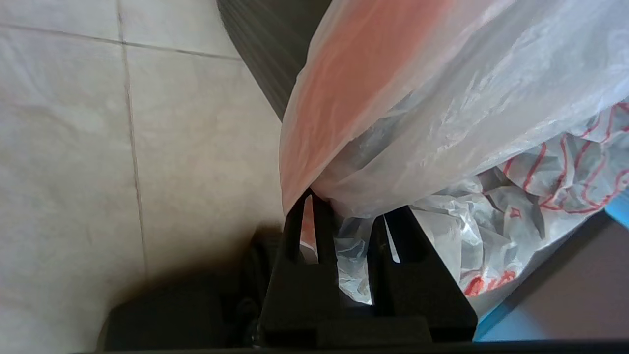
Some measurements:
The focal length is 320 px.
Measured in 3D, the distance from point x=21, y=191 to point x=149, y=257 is 7.5 inches.
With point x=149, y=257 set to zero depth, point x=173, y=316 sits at -3.3 inches.
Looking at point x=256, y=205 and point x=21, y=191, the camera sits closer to point x=21, y=191.
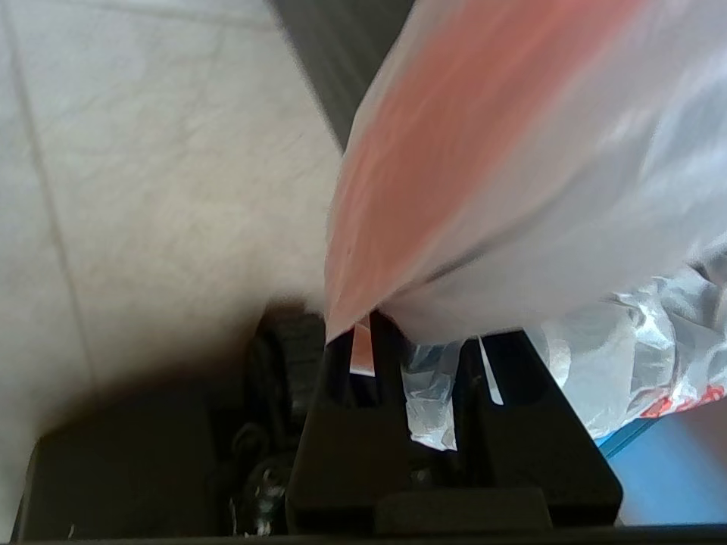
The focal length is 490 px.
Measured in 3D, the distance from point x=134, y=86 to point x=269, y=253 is 7.4 inches.
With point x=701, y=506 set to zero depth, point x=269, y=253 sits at -23.6 inches.
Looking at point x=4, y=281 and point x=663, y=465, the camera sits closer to point x=4, y=281.
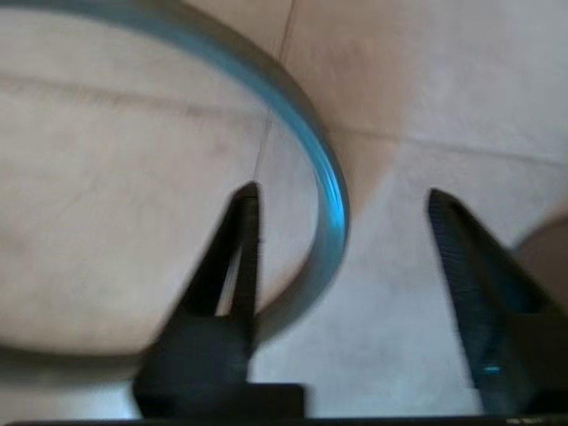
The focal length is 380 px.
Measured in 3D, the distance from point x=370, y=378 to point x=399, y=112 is 12.3 inches.
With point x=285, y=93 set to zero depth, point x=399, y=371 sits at 9.6 inches.
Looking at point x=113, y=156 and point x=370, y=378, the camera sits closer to point x=113, y=156.
